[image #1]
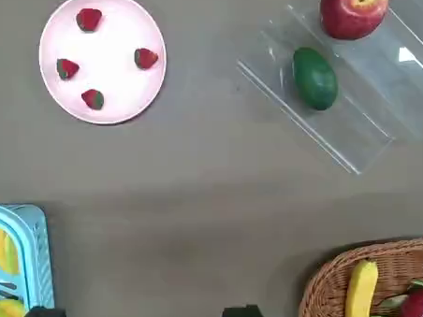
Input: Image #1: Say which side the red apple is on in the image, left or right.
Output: right
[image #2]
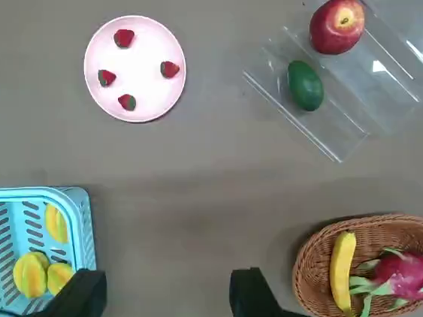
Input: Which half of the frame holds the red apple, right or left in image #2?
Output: right
